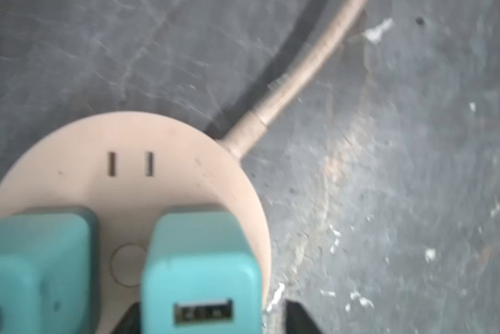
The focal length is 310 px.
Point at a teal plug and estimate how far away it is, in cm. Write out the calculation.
Position in the image: (199, 270)
Edge pixels: (141, 311), (261, 311)
Span in the image = 261 - 141 = 120 px
Actual span: about 2.5 cm
Depth = focal length * actual span / span in the image = 310 * 2.5 / 120 = 6.5 cm
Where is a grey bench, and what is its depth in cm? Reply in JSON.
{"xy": [471, 146], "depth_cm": 15.1}
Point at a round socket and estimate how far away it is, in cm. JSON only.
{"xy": [132, 146], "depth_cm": 10.2}
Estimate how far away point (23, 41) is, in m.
0.129
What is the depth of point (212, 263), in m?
0.065
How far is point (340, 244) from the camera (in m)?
0.145
